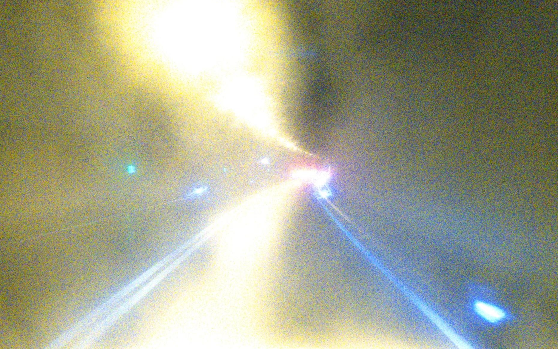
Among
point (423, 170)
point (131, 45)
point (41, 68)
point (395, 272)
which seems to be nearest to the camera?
point (395, 272)

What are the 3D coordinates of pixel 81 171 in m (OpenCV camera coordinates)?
(-6.78, -0.10, 16.61)

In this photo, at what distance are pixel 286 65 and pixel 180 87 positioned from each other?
6377 mm

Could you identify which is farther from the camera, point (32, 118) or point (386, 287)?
point (32, 118)

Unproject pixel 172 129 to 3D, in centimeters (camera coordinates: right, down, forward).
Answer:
(-616, -247, 2794)

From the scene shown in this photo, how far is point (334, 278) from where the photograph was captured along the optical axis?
6855mm

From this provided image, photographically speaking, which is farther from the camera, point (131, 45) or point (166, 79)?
point (166, 79)

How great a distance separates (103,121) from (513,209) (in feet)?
50.1

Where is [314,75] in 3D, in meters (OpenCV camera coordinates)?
(1.40, -3.71, 18.89)

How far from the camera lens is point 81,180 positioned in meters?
16.5

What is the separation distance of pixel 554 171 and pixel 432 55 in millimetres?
5026

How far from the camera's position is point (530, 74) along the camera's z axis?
257 inches

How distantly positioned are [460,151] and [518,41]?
289 cm

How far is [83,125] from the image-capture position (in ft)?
54.2

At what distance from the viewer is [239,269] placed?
7279 mm

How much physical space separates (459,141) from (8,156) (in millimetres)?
10728

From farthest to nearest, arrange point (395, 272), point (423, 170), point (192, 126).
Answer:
point (192, 126) → point (423, 170) → point (395, 272)

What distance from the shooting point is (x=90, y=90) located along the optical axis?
53.7 ft

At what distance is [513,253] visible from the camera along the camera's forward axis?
22.4 ft

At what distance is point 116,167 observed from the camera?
1997 centimetres

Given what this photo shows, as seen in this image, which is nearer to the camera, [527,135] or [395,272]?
[527,135]

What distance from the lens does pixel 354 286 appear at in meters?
6.73

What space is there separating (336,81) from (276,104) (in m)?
8.13
